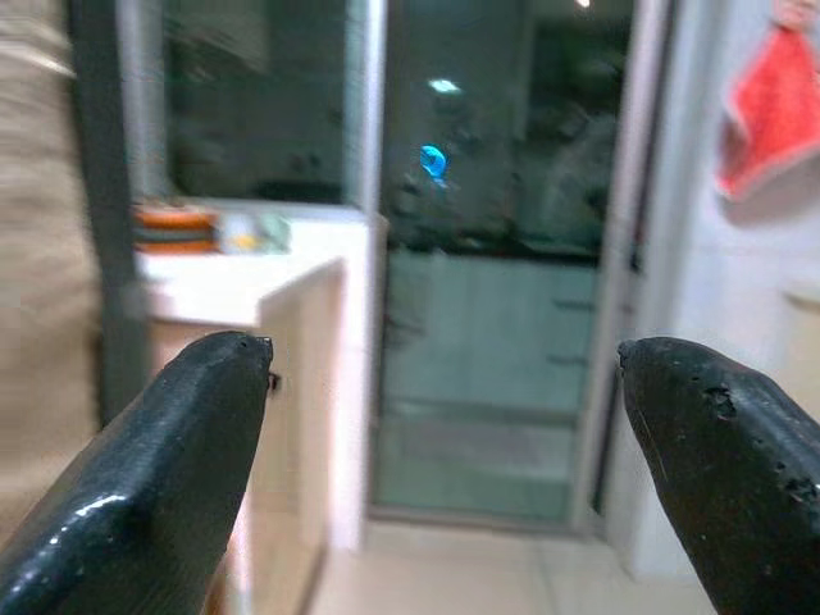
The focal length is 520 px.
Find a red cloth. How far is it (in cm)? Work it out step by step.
Position in the image: (773, 135)
Opposite edges: (767, 178), (789, 29)
Apparent size = √((789 − 767)² + (178 − 29)²) = 151 px
Real size ≈ 25.4 cm
Depth = focal length × real size / apparent size = 520 × 25.4 / 151 = 87.5 cm
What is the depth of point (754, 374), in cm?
7.6
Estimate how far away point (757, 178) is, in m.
0.912
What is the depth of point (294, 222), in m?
1.057
